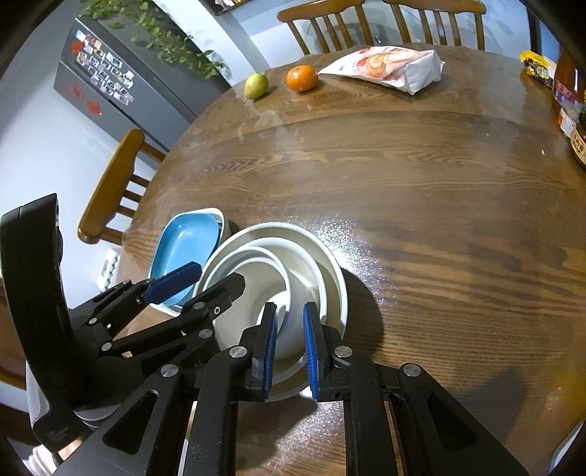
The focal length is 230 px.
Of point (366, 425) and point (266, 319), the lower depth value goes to point (366, 425).
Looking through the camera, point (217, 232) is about 0.252 meters away.
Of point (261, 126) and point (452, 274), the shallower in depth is point (452, 274).
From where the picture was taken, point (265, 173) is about 0.305 meters away.
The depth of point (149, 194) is 0.497 meters.
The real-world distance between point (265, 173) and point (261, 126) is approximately 0.136 meters.
